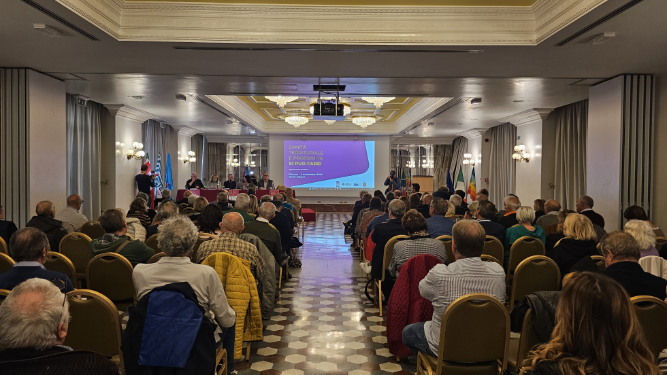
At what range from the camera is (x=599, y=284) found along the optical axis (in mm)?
1412

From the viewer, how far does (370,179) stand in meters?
18.6

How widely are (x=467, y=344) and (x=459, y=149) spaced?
1819cm

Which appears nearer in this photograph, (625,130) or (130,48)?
(130,48)

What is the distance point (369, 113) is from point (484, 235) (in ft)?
40.8

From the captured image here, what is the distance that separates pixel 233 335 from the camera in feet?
9.59

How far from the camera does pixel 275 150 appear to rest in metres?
18.3

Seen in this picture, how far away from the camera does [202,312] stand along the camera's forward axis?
2.18m

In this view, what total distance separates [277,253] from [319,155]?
13758mm

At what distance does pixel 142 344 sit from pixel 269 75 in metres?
5.73

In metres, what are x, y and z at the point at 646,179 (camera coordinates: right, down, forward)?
(4.70, -0.12, 6.79)

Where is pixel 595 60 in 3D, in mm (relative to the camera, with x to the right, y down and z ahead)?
(3530, -1722, 6102)

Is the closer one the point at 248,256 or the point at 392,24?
the point at 248,256

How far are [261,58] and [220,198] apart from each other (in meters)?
2.41

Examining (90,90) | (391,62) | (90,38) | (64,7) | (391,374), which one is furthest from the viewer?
(90,90)

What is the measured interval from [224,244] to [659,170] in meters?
6.71

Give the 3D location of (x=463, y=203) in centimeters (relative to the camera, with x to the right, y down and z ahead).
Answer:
(260, 32, 904)

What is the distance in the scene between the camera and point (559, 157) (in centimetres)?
1135

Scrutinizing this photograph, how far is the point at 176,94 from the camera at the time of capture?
930cm

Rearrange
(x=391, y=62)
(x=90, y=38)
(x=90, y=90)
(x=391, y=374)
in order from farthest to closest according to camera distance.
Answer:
(x=90, y=90)
(x=391, y=62)
(x=90, y=38)
(x=391, y=374)

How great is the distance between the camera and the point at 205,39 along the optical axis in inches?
211

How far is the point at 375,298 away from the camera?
17.4ft

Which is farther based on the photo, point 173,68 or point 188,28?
point 173,68
